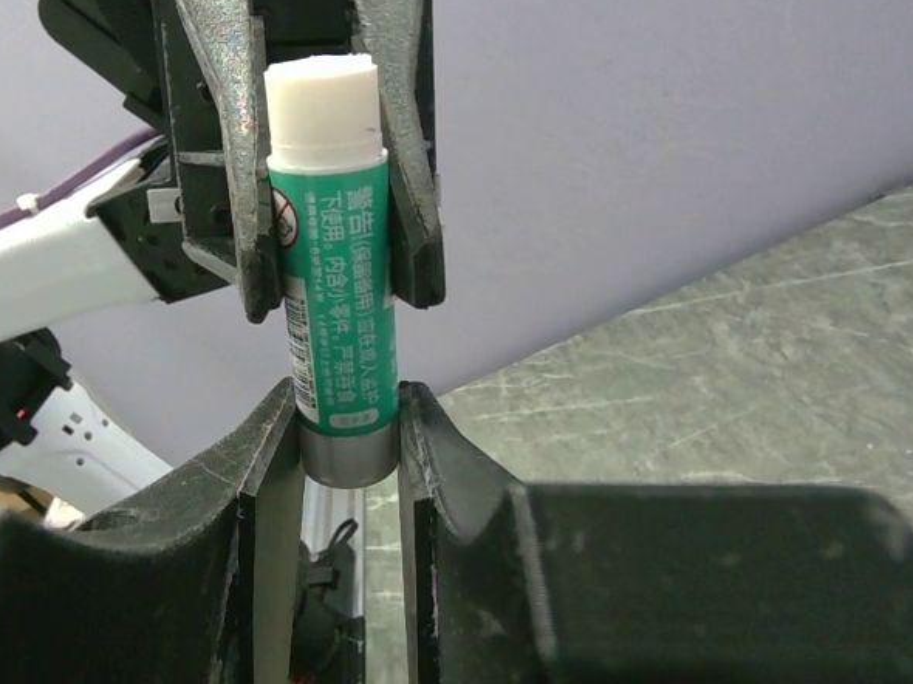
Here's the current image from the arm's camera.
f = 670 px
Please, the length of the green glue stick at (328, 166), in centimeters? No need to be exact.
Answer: 8 centimeters.
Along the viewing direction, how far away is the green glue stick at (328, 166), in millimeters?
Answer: 102 millimeters.
